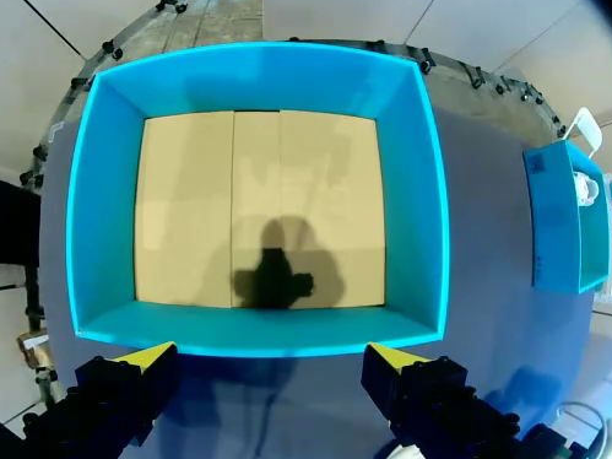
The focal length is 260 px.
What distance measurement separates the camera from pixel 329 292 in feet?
1.114

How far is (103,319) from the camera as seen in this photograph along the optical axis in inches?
8.07

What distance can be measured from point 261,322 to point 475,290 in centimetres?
37.1

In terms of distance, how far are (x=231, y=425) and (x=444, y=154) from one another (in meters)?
0.568

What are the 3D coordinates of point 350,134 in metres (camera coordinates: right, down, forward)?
(0.067, -0.139, 0.361)

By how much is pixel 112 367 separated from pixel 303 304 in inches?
11.40

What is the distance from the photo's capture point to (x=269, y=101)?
0.324 meters

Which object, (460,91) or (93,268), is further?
(460,91)

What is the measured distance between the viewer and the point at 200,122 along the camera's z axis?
13.09 inches

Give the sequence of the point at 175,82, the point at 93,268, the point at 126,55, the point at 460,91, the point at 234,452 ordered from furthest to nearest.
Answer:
the point at 460,91 → the point at 126,55 → the point at 234,452 → the point at 175,82 → the point at 93,268

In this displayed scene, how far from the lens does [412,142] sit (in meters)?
0.269

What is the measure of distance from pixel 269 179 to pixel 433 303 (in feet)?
0.823

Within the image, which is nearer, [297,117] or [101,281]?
[101,281]

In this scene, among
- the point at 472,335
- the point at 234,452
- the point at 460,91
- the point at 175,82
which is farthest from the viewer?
the point at 460,91

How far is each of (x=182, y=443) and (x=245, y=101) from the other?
562 millimetres

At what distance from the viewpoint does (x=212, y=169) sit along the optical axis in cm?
33.1

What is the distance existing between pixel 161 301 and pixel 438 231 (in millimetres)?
351

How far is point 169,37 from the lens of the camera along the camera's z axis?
1140mm

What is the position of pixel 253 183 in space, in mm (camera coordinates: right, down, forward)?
(-69, -62, 338)

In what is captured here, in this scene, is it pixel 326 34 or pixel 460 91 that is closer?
pixel 326 34

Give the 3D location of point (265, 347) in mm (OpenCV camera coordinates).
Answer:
(-32, 97, 196)

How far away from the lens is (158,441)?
11.27 inches

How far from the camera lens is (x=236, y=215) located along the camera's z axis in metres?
0.332
